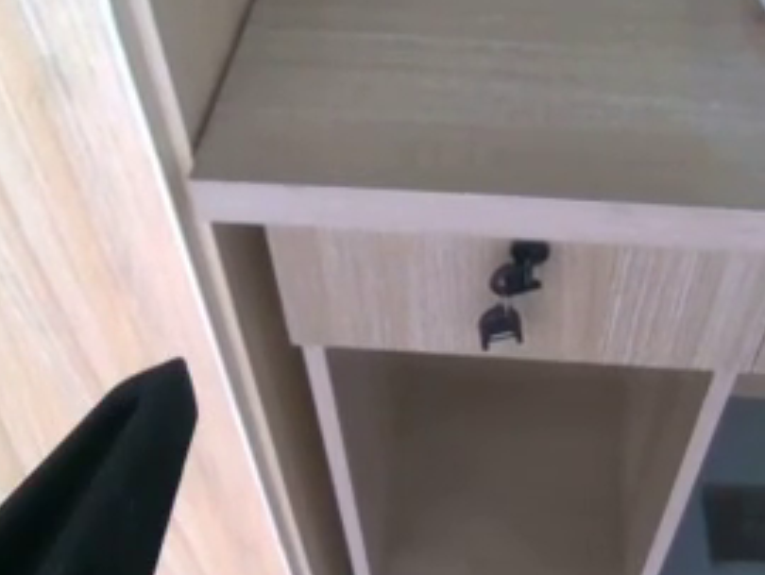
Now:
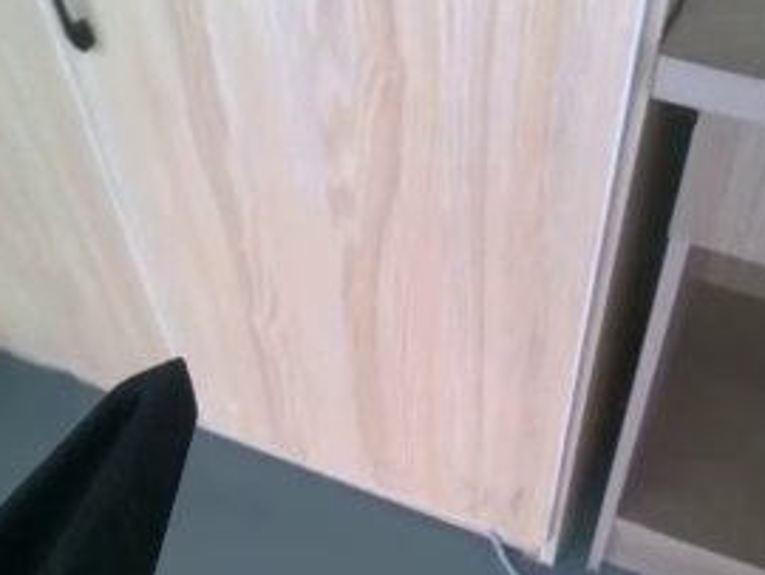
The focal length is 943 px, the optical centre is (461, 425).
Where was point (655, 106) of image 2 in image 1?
[219, 228]
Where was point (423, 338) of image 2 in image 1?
hidden
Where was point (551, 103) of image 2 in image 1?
[99, 245]
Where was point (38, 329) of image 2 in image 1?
out of view
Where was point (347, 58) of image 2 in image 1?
out of view
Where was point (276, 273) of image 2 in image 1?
out of view
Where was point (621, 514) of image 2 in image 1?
out of view
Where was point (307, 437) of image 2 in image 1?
out of view
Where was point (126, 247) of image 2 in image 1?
out of view
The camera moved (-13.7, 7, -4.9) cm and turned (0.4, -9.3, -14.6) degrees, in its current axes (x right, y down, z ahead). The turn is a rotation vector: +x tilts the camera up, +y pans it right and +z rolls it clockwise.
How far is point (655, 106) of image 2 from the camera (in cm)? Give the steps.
Match in image 1: (219, 228)
Lens distortion: small
Without the rotation = (219, 228) rotated by (-0.4, 9.3, 14.6) degrees = (430, 205)
Shift in x = 430 - 655 = -225 px
Pixels from centre = 430 - 461 = -31 px
Depth = (focal length * move right - pixels from centre * move ahead) / shift = (943 * (-13.7) - (-31) * (-4.9)) / (-225) = (-12919.1 - 151.9) / (-225) = -13071 / (-225) = 58.1 cm
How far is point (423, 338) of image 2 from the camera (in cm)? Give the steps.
Match in image 1: hidden, so can't triangulate
Estimated depth ≈ 80.2 cm
